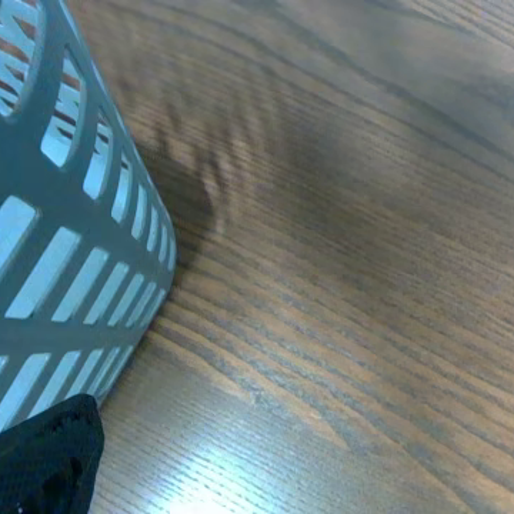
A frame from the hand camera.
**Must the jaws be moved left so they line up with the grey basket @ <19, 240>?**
Yep.

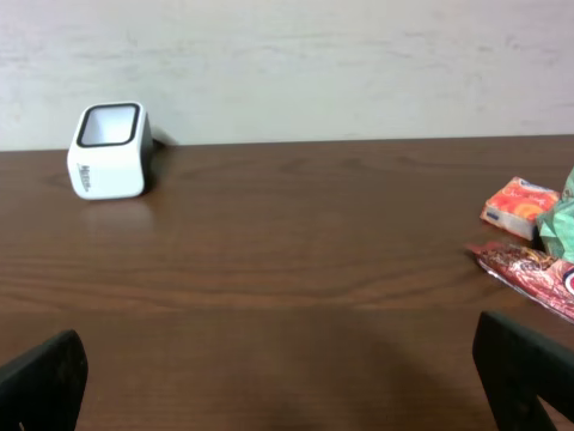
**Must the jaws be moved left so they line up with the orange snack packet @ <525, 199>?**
Nope.

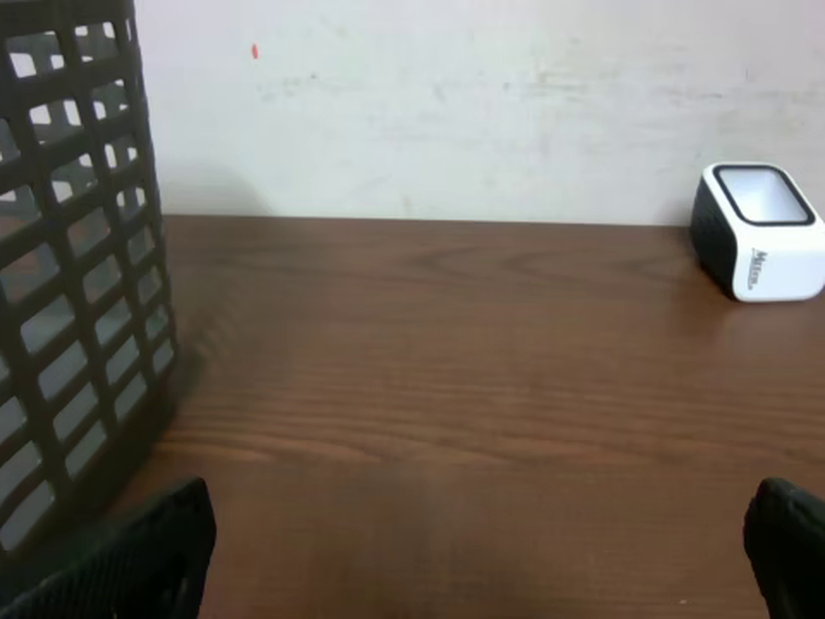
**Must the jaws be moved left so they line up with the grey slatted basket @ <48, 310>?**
Yep.

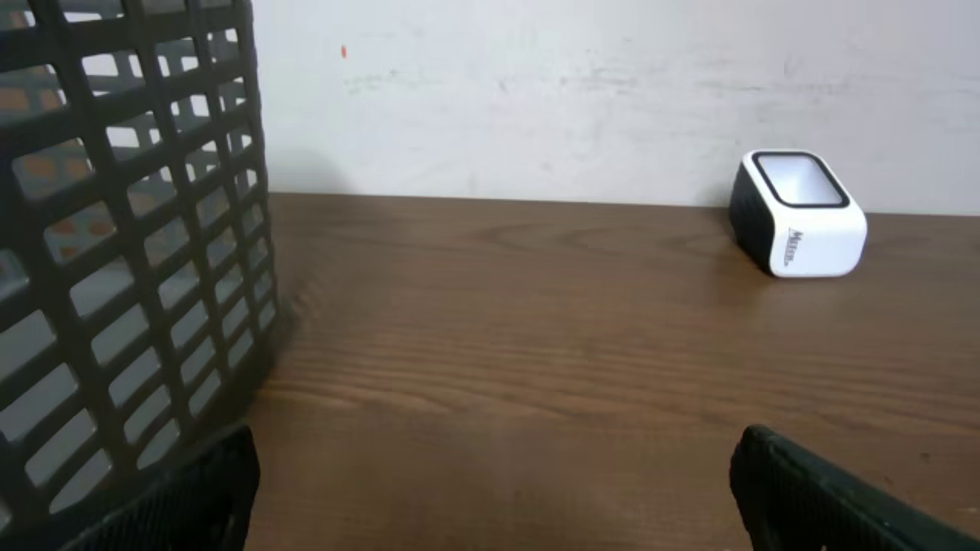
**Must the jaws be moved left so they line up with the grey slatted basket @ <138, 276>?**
Yep.

